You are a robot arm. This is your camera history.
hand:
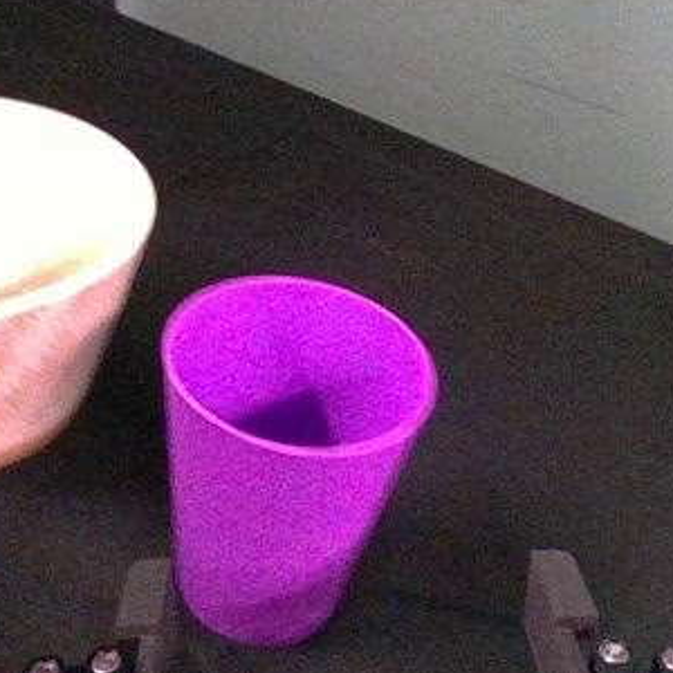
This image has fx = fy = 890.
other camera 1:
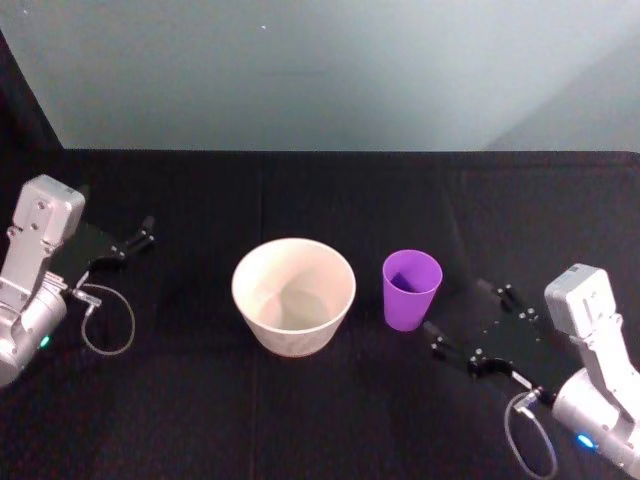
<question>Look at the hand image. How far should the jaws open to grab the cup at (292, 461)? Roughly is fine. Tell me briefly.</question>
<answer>About 2in.</answer>
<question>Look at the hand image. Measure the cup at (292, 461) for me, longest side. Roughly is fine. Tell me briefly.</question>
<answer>close to 4in</answer>
